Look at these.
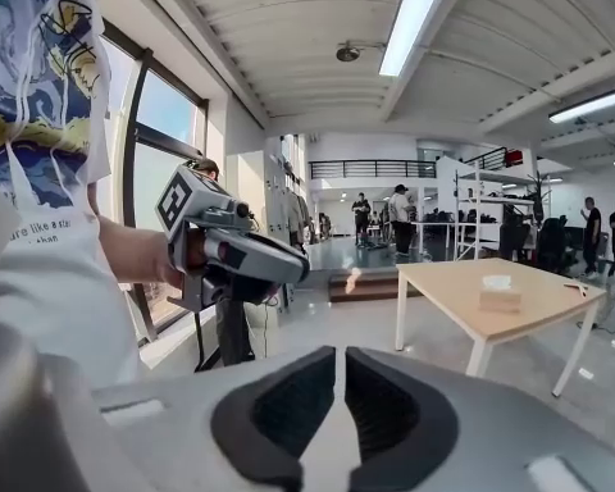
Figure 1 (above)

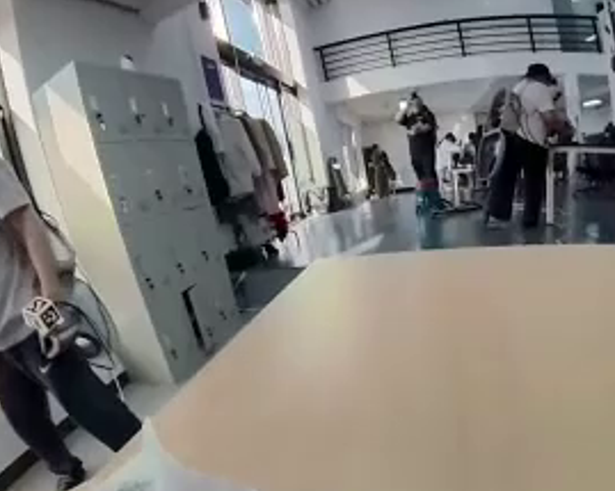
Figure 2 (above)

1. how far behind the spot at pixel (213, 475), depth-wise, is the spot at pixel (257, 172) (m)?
2.99 meters
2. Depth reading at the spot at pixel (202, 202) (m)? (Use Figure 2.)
2.34 meters
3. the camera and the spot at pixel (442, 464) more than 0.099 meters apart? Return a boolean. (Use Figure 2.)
True
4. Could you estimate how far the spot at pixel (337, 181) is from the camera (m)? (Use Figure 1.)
5.20 meters
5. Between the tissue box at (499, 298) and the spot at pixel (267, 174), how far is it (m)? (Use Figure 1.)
2.07 meters
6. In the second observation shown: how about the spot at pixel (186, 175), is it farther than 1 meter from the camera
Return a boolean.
True
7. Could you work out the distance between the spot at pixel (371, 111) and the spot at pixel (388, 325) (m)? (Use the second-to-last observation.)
3.10 meters
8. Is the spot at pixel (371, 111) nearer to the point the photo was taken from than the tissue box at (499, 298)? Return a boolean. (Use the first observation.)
False
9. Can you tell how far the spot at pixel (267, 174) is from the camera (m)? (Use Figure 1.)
1.97 meters
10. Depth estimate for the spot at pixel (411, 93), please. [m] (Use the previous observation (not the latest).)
2.01 meters
